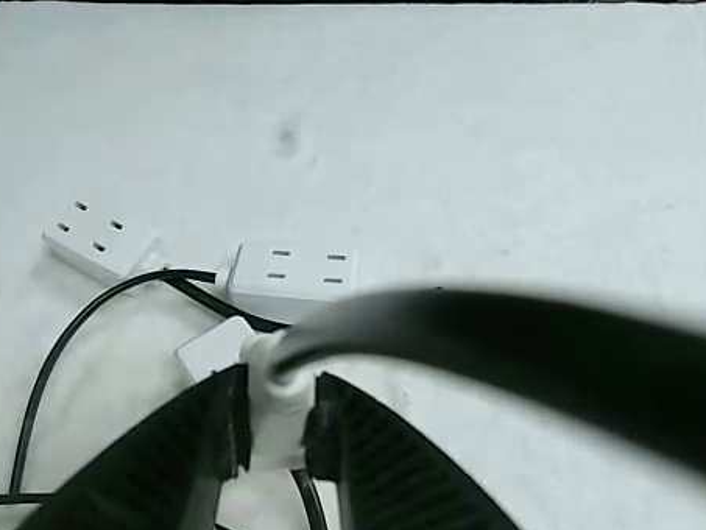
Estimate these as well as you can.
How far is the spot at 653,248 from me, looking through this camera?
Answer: 29.1 cm
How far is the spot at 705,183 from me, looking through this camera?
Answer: 31.3 cm
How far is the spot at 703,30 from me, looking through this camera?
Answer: 38.7 cm
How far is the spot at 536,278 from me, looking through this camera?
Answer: 28.4 cm
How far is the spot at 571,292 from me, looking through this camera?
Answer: 27.6 cm
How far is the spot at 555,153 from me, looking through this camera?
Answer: 33.0 cm
